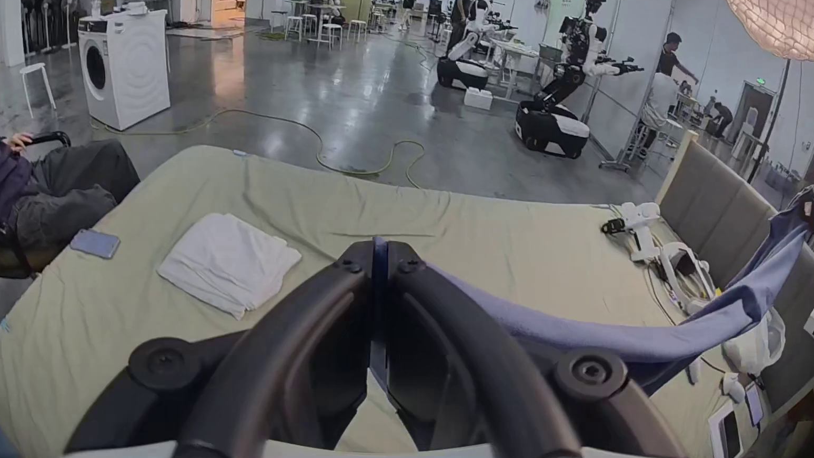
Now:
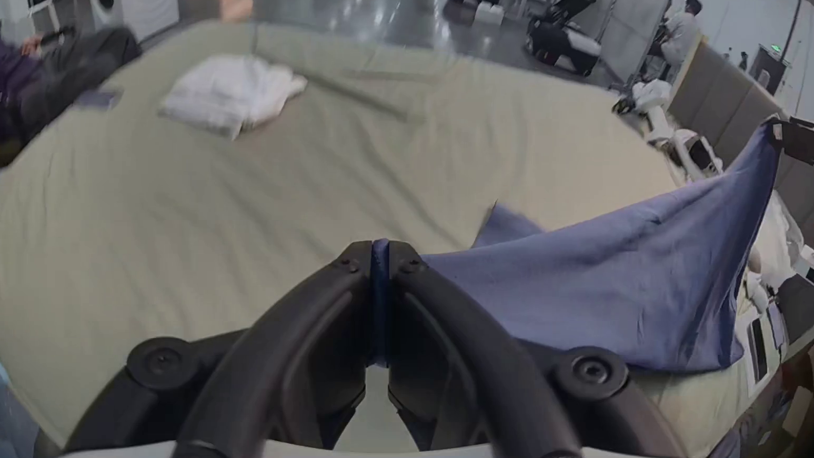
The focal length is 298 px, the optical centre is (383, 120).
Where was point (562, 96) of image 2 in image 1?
[549, 228]
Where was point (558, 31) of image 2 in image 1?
[547, 118]
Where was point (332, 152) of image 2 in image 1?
hidden
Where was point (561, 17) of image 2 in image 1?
[549, 103]
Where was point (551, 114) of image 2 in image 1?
[537, 258]
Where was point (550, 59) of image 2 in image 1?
[539, 146]
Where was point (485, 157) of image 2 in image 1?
hidden
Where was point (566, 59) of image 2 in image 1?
[556, 145]
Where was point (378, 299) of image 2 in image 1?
on the gripper
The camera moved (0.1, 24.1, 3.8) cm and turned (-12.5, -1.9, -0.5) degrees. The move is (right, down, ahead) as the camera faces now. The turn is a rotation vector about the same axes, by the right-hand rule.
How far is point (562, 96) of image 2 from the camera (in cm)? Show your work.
Match in image 1: (549, 228)
Lens distortion: too large to triangulate
Estimated depth ≈ 81.7 cm
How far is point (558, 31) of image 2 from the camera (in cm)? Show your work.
Match in image 1: (547, 118)
Lens distortion: too large to triangulate
Estimated depth ≈ 218.7 cm
